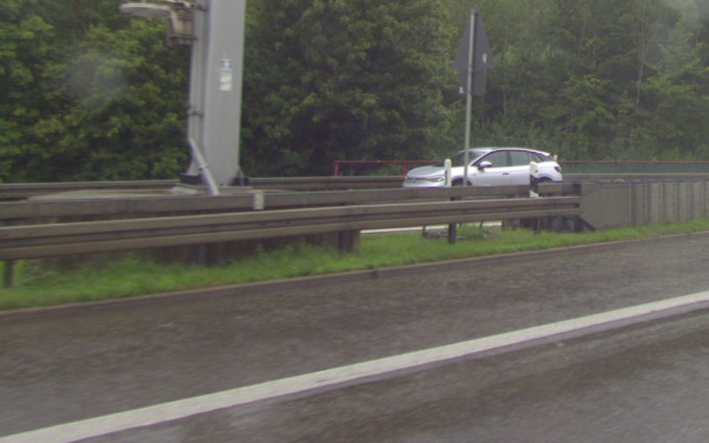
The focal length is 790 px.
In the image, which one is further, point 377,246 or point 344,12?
point 344,12

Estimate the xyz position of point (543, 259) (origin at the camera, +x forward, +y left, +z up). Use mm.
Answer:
(11045, -2676, -516)

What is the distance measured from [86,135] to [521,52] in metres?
32.5

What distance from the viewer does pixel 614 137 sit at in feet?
152

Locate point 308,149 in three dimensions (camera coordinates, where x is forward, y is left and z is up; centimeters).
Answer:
(2584, 147, 226)

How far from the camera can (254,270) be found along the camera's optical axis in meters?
8.94

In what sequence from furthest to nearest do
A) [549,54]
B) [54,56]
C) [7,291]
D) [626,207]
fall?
1. [549,54]
2. [54,56]
3. [626,207]
4. [7,291]

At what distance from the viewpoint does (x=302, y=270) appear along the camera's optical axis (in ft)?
30.4

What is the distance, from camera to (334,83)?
24.3 meters

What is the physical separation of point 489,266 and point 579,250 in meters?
2.05

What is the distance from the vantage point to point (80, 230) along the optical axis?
8156 mm

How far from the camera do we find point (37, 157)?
23984 mm

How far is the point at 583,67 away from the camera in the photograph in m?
52.1

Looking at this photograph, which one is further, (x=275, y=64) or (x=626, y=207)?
(x=275, y=64)

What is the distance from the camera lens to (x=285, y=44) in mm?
25357

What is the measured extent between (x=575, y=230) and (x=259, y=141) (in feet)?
46.8

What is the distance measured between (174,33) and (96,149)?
14165 millimetres

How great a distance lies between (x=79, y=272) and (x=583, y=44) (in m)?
50.9

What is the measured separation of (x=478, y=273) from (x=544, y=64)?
46107 millimetres

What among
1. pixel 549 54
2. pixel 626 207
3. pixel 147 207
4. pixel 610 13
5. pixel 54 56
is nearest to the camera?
pixel 147 207

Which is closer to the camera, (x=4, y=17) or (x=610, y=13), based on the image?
(x=4, y=17)

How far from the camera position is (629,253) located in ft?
36.1

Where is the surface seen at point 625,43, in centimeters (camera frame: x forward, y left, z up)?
(4750, -1694, 1065)
